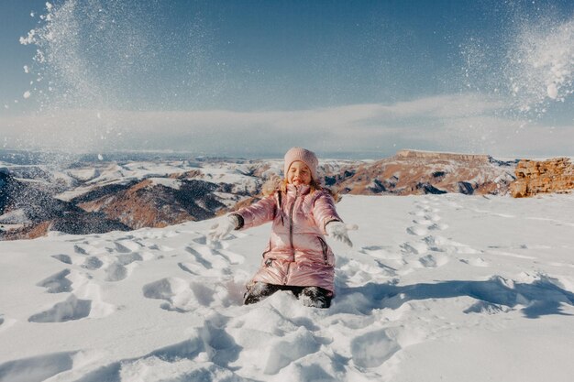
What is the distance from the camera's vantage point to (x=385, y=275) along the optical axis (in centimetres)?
455

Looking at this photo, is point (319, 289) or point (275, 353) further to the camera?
point (319, 289)

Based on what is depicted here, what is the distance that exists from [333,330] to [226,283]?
177cm

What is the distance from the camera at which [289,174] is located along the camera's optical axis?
4266 mm

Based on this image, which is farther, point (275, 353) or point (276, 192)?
point (276, 192)

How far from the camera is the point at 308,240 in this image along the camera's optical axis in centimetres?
384

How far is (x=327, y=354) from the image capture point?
2297 millimetres

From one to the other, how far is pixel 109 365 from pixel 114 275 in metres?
2.59

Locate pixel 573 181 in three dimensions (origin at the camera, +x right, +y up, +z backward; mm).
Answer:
(12390, 396, -15523)

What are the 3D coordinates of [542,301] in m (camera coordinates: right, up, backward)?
(2.45, -1.07, -3.45)

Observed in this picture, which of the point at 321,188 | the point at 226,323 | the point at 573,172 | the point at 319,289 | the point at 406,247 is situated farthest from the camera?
the point at 573,172

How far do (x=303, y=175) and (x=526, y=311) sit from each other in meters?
2.52

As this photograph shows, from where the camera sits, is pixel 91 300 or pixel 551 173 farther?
pixel 551 173

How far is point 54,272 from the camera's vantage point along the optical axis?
4.20m

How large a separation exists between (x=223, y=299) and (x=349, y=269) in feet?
6.11

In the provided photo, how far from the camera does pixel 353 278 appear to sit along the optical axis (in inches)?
176

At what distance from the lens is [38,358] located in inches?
85.1

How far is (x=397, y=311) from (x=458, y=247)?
3689mm

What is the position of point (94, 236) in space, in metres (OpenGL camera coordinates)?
(-3.79, -0.90, -7.07)

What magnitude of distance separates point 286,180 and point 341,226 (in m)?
1.25

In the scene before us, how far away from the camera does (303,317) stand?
2953 millimetres

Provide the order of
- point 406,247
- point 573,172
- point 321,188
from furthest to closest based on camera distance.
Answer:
point 573,172
point 406,247
point 321,188

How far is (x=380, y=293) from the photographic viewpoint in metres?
3.90
